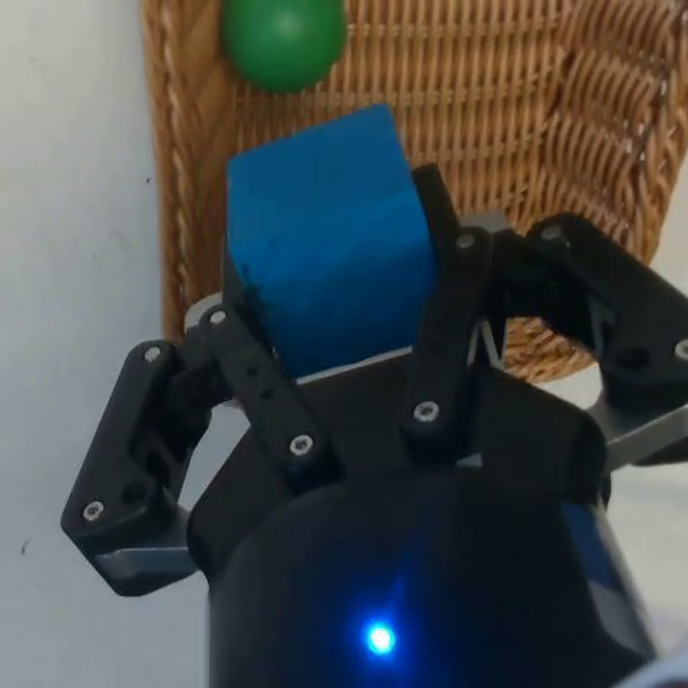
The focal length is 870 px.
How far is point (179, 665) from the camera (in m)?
0.636
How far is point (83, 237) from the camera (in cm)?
39.8
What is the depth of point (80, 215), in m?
0.390
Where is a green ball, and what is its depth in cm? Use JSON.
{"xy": [281, 39], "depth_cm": 28.4}
